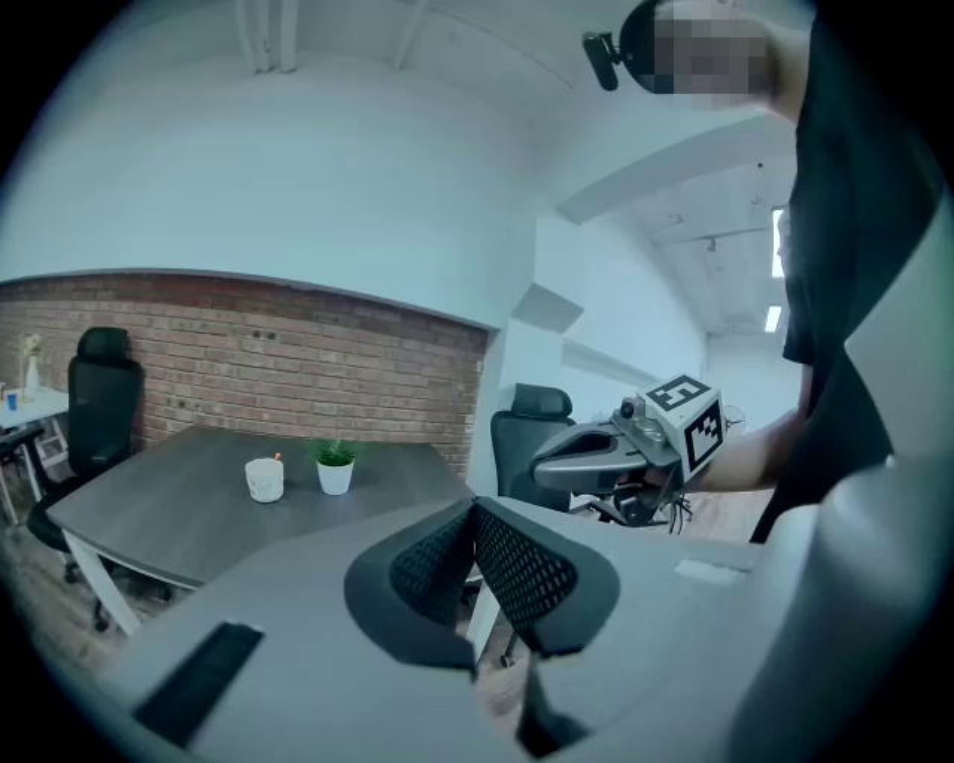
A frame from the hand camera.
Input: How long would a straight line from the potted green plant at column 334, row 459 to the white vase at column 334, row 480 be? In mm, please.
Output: approximately 59 mm
